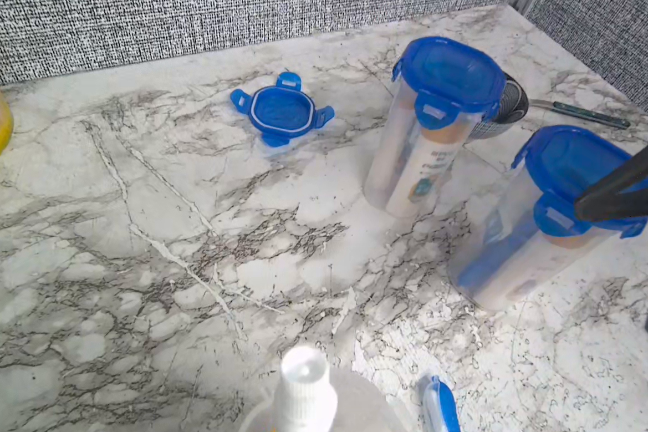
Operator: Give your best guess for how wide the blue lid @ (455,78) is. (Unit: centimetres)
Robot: around 8.3 centimetres
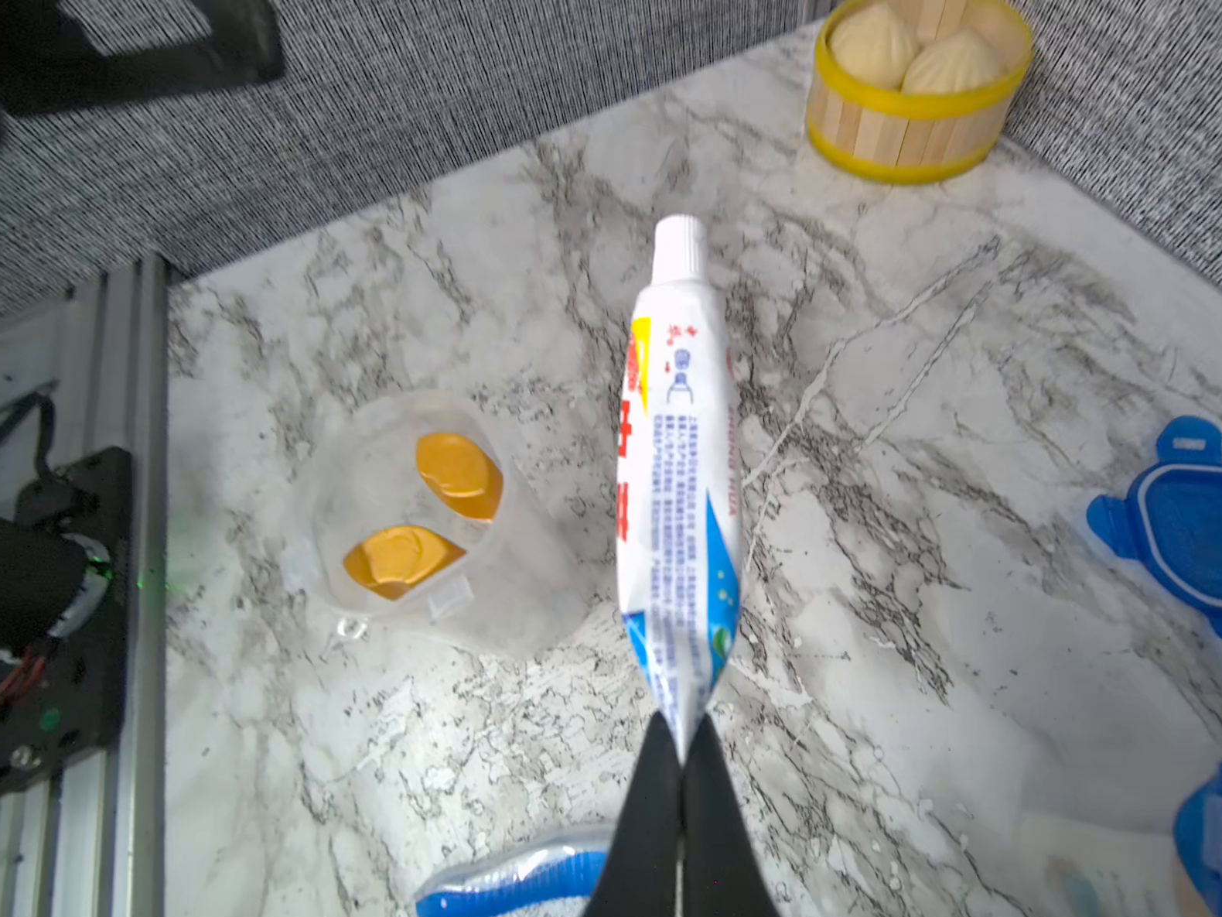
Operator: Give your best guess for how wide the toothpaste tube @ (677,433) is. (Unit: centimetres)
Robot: around 2.4 centimetres
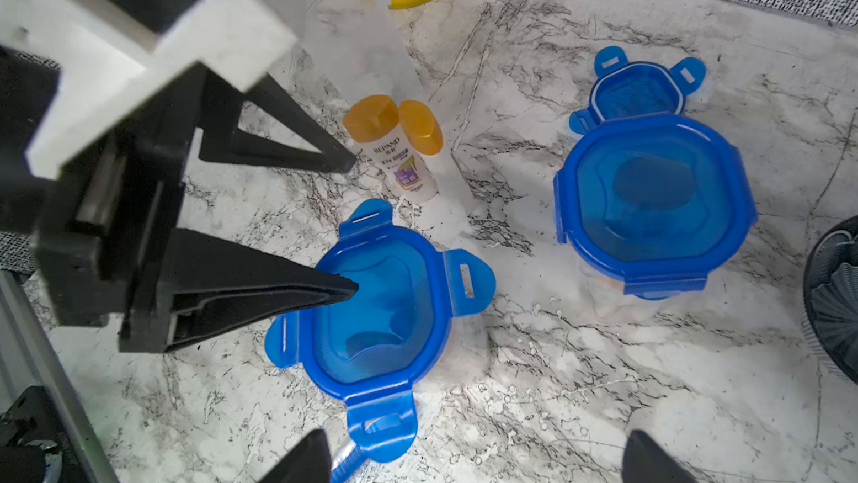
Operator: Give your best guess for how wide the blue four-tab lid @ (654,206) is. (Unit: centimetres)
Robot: around 8.6 centimetres
